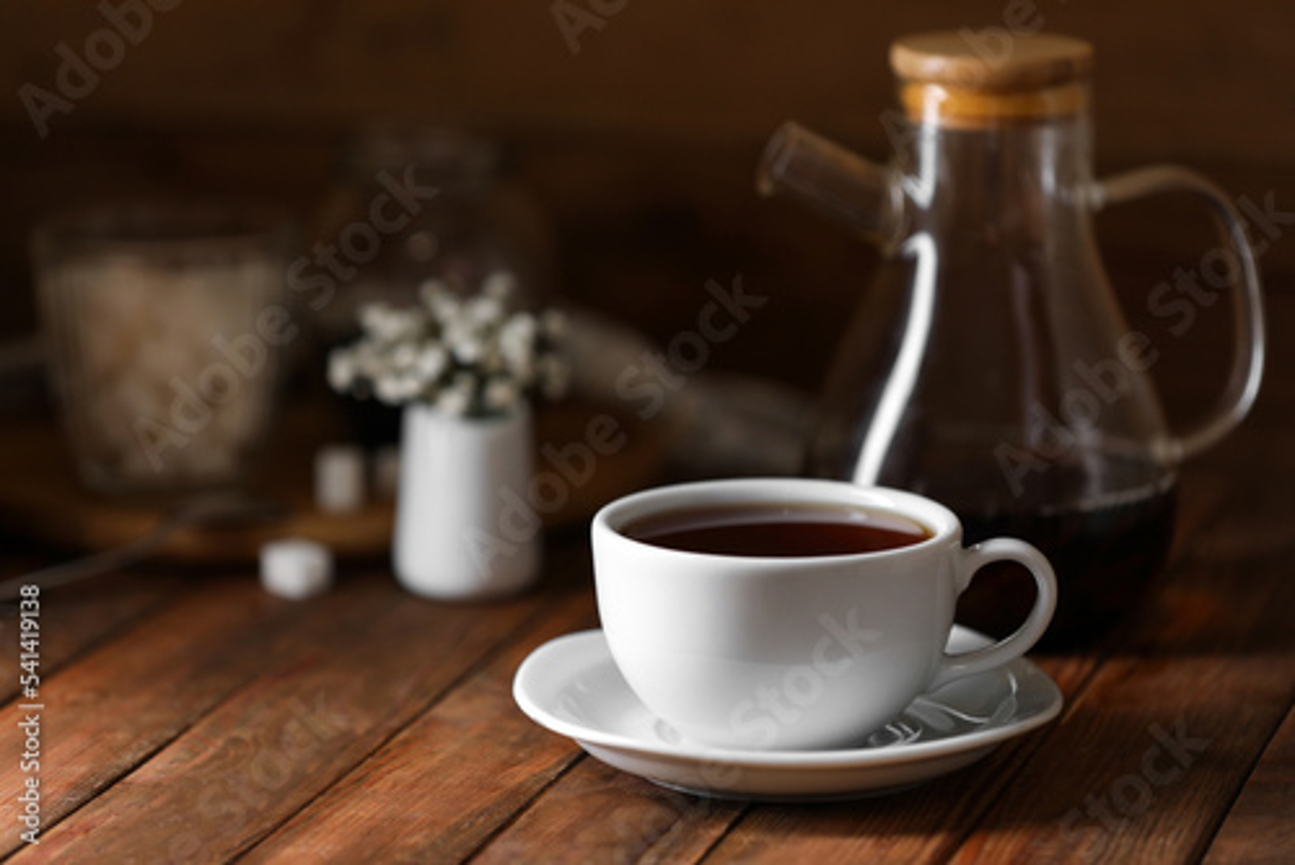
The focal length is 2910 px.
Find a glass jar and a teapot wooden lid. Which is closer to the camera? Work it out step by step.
Glass jar: pixel (164, 337), depth ≈ 106.7 cm
Teapot wooden lid: pixel (990, 60), depth ≈ 89.9 cm
Comparison: 89.9 < 106.7
Answer: teapot wooden lid
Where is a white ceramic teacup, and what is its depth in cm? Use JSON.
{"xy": [796, 620], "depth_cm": 78.9}
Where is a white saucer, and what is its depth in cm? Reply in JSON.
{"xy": [726, 773], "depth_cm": 79.8}
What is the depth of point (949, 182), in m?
0.931
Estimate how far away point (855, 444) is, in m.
0.946
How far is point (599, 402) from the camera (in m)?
1.186
